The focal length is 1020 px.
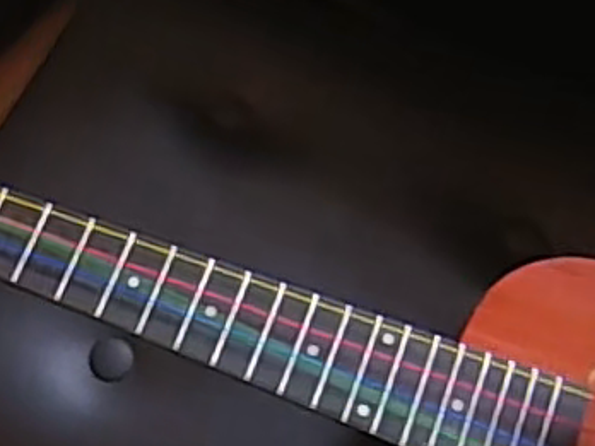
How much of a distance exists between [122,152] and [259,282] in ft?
0.53

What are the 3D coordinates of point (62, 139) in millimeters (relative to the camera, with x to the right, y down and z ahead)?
(-124, -45, 529)

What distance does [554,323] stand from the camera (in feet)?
1.32

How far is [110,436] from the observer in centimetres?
45.4

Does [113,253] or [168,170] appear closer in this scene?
[113,253]

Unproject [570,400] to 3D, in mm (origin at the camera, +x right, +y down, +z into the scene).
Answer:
(97, 64, 386)

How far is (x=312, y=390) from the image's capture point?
1.252ft

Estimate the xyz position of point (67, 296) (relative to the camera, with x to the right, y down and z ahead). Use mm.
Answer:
(-89, 29, 388)

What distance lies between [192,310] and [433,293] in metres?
0.15

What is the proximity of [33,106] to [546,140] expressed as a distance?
0.69 meters

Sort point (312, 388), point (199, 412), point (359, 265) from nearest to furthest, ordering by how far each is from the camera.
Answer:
point (312, 388) → point (199, 412) → point (359, 265)

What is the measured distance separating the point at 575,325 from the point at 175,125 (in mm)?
227

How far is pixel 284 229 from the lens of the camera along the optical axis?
1.689 ft

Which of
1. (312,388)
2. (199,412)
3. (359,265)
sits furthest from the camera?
(359,265)

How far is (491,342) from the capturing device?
1.291 feet

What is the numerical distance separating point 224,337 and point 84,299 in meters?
0.06

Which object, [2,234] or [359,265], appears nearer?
[2,234]

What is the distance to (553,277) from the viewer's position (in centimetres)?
40.9

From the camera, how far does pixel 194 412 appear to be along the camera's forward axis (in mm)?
459

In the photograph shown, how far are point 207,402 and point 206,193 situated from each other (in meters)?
0.11

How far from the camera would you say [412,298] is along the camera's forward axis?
49.5 centimetres

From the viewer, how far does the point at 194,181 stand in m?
0.52

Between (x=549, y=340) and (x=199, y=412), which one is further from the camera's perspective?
(x=199, y=412)
